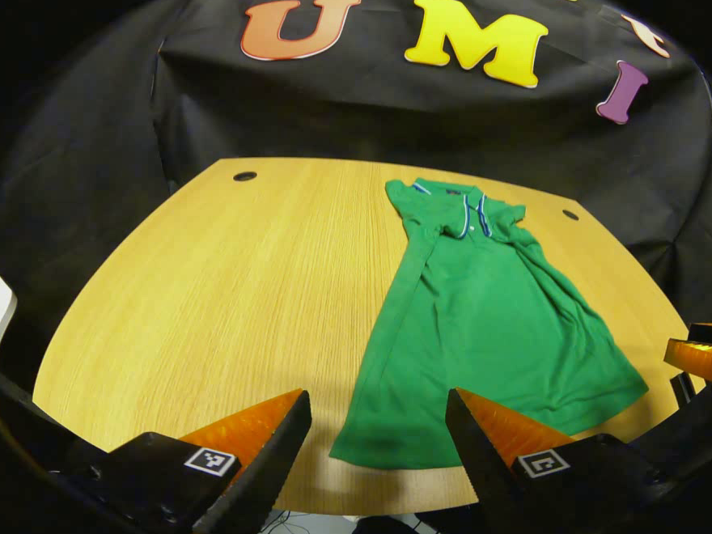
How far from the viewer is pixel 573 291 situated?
0.822 feet

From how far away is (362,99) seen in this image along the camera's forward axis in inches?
18.68

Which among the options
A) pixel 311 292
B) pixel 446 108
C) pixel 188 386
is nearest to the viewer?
pixel 188 386

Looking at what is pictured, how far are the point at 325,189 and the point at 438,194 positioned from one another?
0.691 feet

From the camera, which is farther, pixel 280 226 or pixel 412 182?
pixel 412 182

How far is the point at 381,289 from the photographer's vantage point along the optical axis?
0.906 feet

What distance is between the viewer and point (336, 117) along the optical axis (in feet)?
1.694

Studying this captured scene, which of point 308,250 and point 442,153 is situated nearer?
point 308,250

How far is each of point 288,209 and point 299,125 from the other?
0.319 m

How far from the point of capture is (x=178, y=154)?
1.739 feet

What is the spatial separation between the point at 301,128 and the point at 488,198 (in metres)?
0.467

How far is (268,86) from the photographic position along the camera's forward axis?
437 mm

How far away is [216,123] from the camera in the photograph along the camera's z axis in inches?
19.54

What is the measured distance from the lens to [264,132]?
1.767 feet

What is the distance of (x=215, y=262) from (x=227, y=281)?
0.143ft

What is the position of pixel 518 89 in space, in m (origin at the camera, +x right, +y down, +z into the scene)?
(0.369, -0.483, 0.381)

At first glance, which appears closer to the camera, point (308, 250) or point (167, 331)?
point (167, 331)

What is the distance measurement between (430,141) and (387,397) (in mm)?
611

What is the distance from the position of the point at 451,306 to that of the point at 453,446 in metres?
0.162

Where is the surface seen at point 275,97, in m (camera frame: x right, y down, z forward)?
(-0.201, -0.447, 0.464)

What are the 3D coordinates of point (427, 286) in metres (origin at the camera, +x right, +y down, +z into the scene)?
(0.080, 0.025, 0.281)

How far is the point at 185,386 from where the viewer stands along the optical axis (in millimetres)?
170

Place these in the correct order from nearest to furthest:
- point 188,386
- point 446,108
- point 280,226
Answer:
1. point 188,386
2. point 280,226
3. point 446,108
